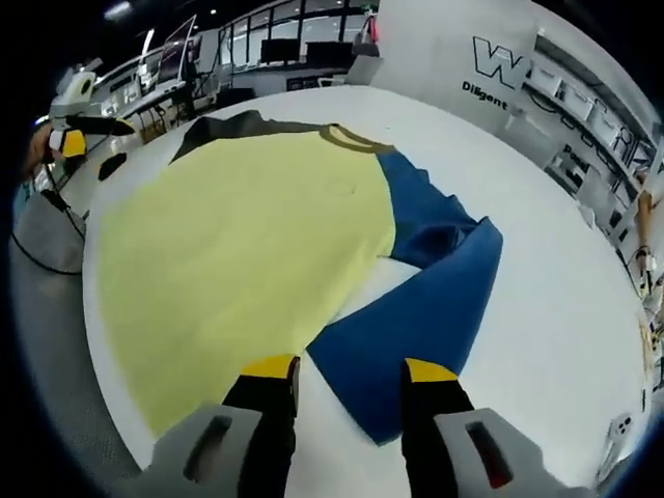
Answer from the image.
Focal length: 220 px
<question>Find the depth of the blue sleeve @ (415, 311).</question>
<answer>Around 15.3 centimeters.</answer>
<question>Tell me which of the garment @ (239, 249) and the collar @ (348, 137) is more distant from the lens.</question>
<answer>I think the collar.</answer>
